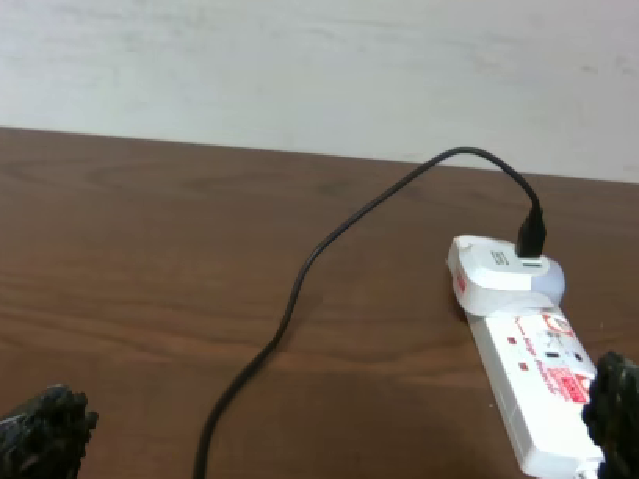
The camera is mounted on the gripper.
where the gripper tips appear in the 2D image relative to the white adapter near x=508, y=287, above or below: below
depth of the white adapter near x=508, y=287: 13.1 inches
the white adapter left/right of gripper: right
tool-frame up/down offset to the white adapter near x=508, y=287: down by 4.0 inches
